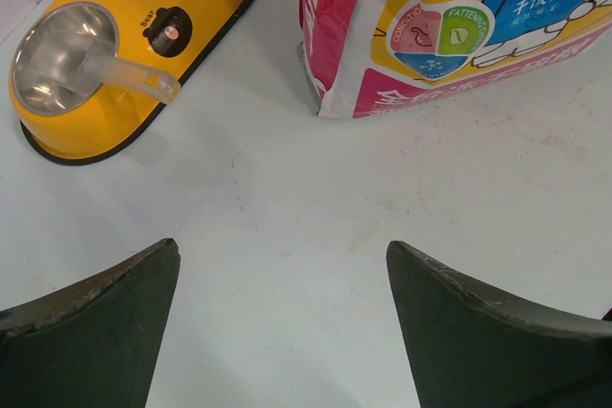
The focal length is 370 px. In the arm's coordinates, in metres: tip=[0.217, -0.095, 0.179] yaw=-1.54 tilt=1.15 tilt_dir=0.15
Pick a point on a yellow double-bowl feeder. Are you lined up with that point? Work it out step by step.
Yellow double-bowl feeder: at (108, 54)
Where the gripper would land if it went straight down: (333, 275)
Gap right in the picture: about -0.209 m
Gap up in the picture: about 0.217 m
Picture right, in the arm's axes = (cos(yaw), sin(yaw)) = (cos(-1.54), sin(-1.54)) = (0.031, -1.000)
Picture up, in the arm's axes = (-sin(yaw), cos(yaw)) = (1.000, 0.031)
Move = gap right * picture right + gap up * picture up = -0.209 * (0.031, -1.000) + 0.217 * (1.000, 0.031) = (0.211, 0.216) m
New position = tip + move = (0.217, -0.095) + (0.211, 0.216) = (0.428, 0.121) m
Length of the move = sqrt(0.211^2 + 0.216^2) = 0.302 m
Lined up (within 0.02 m)? 0.302 >= 0.02, so no
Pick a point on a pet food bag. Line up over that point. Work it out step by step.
Pet food bag: at (398, 53)
Where the gripper would land if it went straight down: (333, 275)
Gap right in the picture: about 0.059 m
Gap up in the picture: about 0.128 m
Picture right, in the arm's axes = (cos(yaw), sin(yaw)) = (cos(-1.54), sin(-1.54)) = (0.031, -1.000)
Picture up, in the arm's axes = (-sin(yaw), cos(yaw)) = (1.000, 0.031)
Move = gap right * picture right + gap up * picture up = 0.059 * (0.031, -1.000) + 0.128 * (1.000, 0.031) = (0.130, -0.055) m
New position = tip + move = (0.217, -0.095) + (0.130, -0.055) = (0.347, -0.150) m
Length of the move = sqrt(0.130^2 + (-0.055)^2) = 0.141 m
Lined up before the move (within 0.02 m)? 0.141 >= 0.02, so no
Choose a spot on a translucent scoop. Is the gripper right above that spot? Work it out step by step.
Translucent scoop: at (68, 59)
Where the gripper would land if it went straight down: (333, 275)
Gap right in the picture: about -0.301 m
Gap up in the picture: about 0.254 m
Picture right, in the arm's axes = (cos(yaw), sin(yaw)) = (cos(-1.54), sin(-1.54)) = (0.031, -1.000)
Picture up, in the arm's axes = (-sin(yaw), cos(yaw)) = (1.000, 0.031)
Move = gap right * picture right + gap up * picture up = -0.301 * (0.031, -1.000) + 0.254 * (1.000, 0.031) = (0.245, 0.309) m
New position = tip + move = (0.217, -0.095) + (0.245, 0.309) = (0.462, 0.214) m
Length of the move = sqrt(0.245^2 + 0.309^2) = 0.394 m
Lined up (within 0.02 m)? 0.394 >= 0.02, so no
